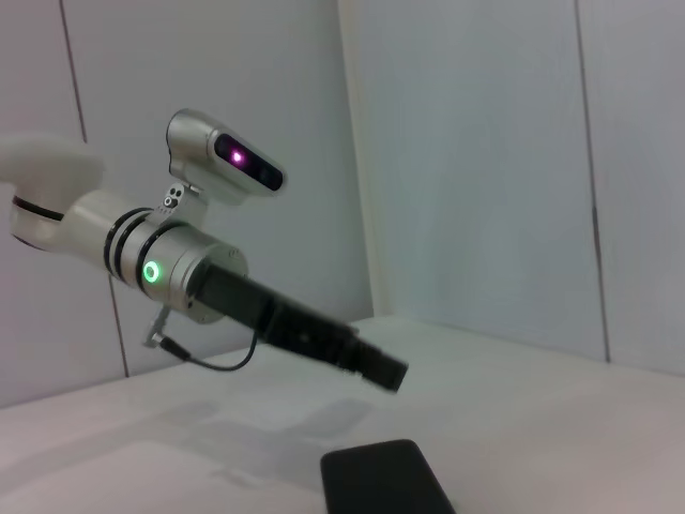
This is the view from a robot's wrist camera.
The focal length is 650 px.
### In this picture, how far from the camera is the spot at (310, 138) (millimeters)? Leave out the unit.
848

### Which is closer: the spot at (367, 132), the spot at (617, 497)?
spot at (617, 497)

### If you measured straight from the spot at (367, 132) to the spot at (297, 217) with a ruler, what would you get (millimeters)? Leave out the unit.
148

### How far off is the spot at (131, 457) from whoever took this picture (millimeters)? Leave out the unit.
529

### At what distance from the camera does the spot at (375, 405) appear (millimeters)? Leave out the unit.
593

